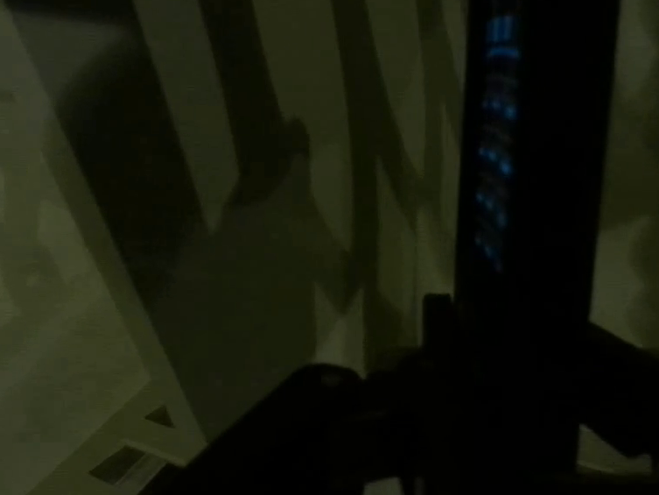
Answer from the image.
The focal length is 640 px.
Work out how far the remote near [538, 130] is from the camera's viewpoint. Answer in mm. Approx. 109 mm.
I'd like the distance from the camera to pixel [650, 275]. Answer in mm. Approx. 343 mm.
What's the z-distance of pixel [195, 40] from the camera in mm? Approx. 170 mm.
Camera distance of pixel [54, 110] in mm? Approx. 144 mm.
